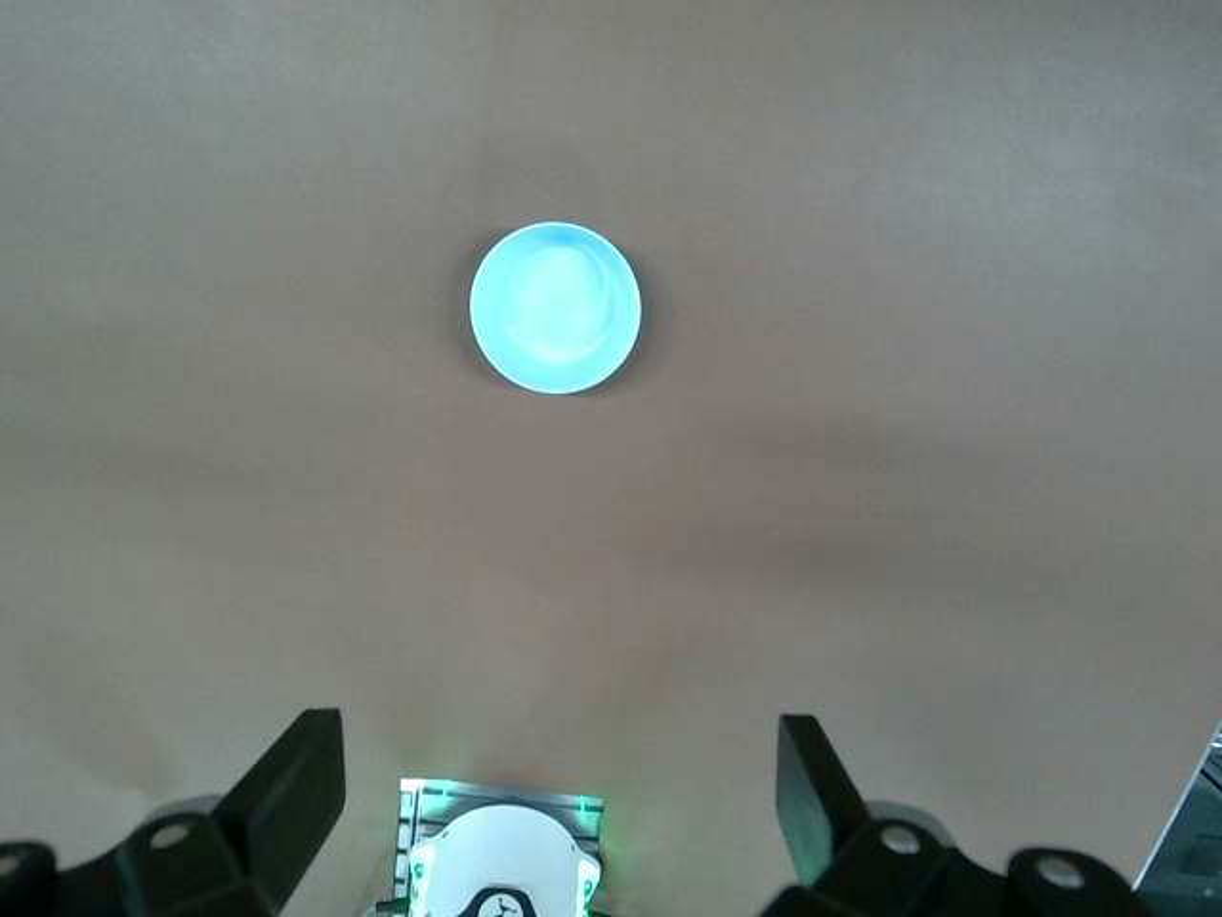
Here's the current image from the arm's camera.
Determine whether the blue bowl is narrower than 60 mm.
No.
What's the range from the camera to the blue bowl, in mm? No need to be exact.
The blue bowl sits about 562 mm away.
